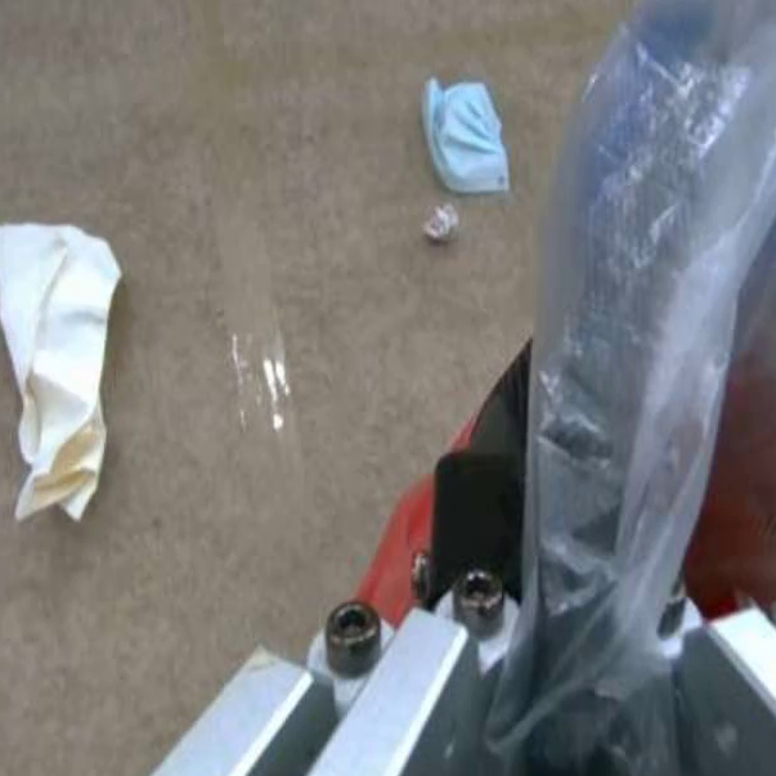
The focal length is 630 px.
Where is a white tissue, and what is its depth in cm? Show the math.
Position in the image: (57, 273)
Edges: (49, 226), (81, 514)
Size in pixels = √((81 − 49)² + (514 − 226)²) = 290 px
Real size ≈ 20.5 cm
Depth = focal length × real size / size in pixels = 630 × 20.5 / 290 = 44.5 cm
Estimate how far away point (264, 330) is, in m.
0.537
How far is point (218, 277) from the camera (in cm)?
55.5
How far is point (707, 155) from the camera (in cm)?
9.3
